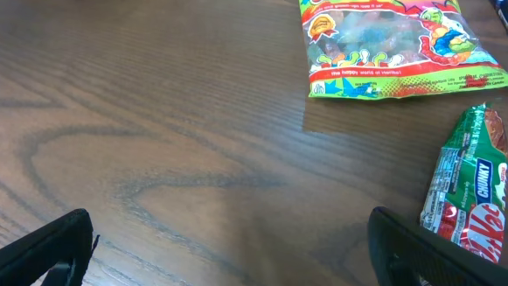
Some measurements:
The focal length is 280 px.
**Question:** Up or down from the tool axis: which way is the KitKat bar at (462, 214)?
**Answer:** down

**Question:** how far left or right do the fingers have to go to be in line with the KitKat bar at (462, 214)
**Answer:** 5.1 inches right

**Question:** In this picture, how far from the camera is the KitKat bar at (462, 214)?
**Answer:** 6.1 inches

